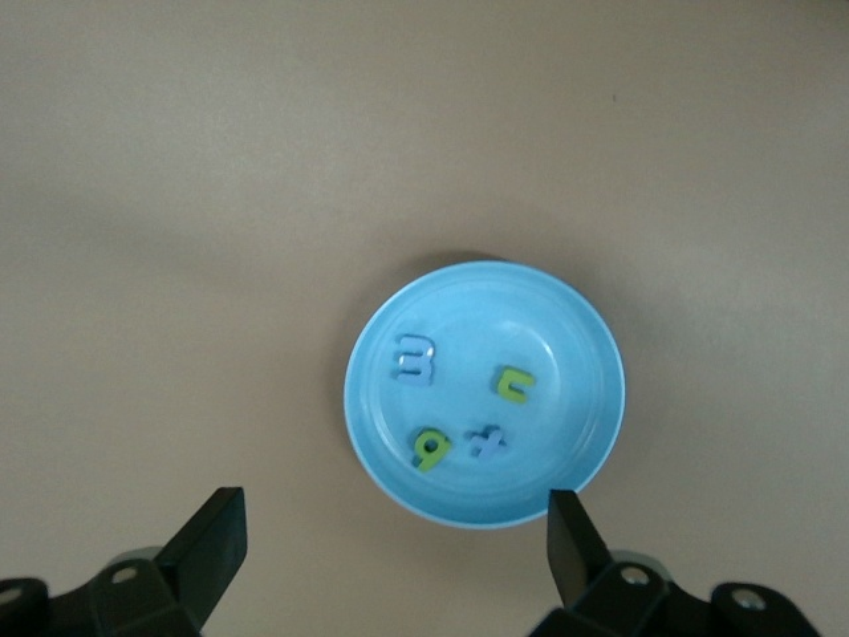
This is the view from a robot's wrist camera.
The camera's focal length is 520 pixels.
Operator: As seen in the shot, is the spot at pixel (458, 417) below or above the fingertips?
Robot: In the shot, the spot at pixel (458, 417) is above the fingertips.
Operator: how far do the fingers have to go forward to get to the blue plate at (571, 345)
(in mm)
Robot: Around 213 millimeters forward.
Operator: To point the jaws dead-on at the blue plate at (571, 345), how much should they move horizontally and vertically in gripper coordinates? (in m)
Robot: It's 0.11 meters to the right and 0.03 meters up.
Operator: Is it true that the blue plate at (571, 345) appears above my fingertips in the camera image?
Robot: Yes.
